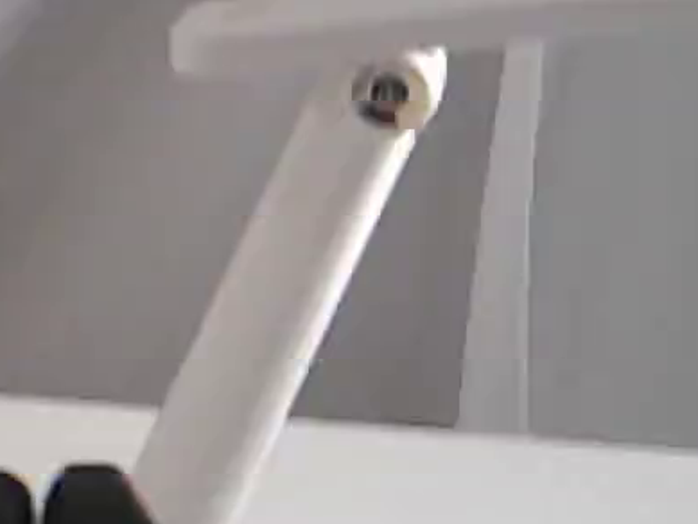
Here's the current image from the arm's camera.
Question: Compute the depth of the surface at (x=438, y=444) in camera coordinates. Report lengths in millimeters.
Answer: 843 mm

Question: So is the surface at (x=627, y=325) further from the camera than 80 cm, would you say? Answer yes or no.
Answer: Yes

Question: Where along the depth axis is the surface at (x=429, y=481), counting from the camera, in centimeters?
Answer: 80.8 cm

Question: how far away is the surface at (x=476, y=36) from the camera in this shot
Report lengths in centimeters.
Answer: 34.8 cm

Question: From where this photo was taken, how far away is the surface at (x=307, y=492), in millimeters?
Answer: 777 mm

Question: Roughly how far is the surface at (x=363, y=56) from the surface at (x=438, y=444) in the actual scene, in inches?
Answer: 20.3 in

